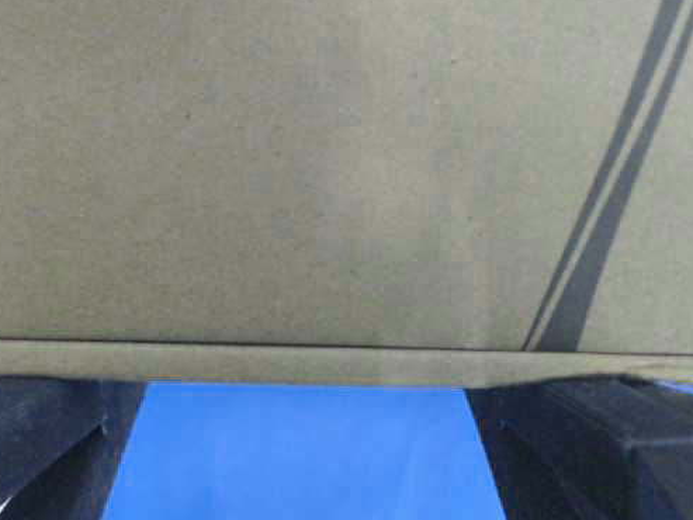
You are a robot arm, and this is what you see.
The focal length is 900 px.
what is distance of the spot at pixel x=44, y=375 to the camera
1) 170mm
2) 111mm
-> 2)
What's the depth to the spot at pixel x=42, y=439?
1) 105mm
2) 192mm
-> 1)
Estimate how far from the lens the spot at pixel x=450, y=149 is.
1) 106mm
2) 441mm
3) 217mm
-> 1)
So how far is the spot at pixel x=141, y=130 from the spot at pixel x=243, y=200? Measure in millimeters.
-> 15mm
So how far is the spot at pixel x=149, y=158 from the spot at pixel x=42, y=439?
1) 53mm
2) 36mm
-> 2)
